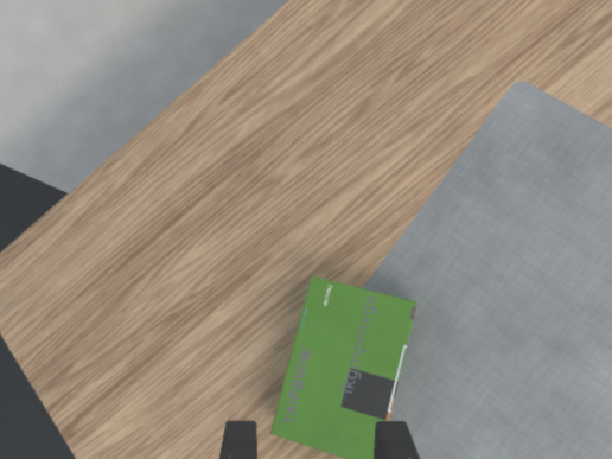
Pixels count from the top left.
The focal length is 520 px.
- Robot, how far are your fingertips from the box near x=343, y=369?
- 0.180 metres
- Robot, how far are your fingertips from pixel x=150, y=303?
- 0.273 metres
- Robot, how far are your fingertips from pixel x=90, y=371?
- 0.300 metres
